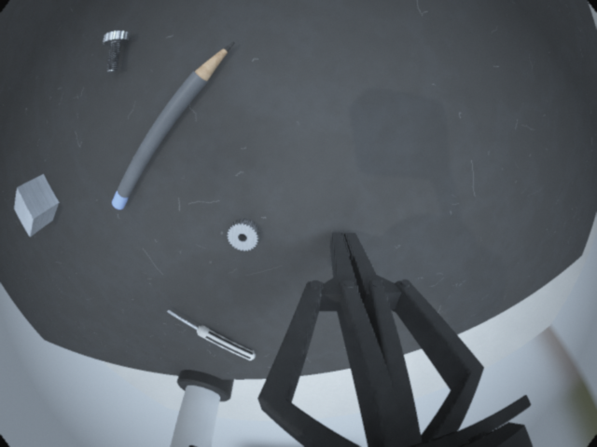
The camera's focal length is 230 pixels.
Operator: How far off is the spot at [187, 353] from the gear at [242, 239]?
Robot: 21.0 cm
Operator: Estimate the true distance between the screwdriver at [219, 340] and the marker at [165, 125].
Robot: 19.9 cm
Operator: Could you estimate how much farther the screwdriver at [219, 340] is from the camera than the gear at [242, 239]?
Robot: 5.2 cm
